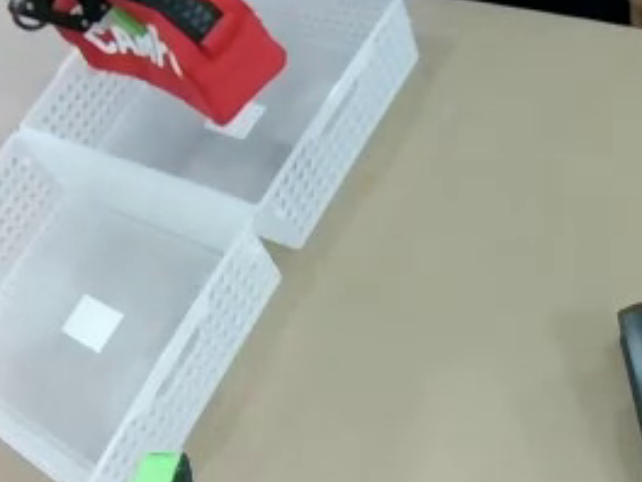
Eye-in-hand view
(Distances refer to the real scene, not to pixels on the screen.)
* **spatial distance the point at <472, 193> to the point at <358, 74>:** 11.6 cm
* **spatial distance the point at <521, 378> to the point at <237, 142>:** 32.3 cm
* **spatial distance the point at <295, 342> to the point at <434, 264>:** 10.9 cm
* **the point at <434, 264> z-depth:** 59.1 cm
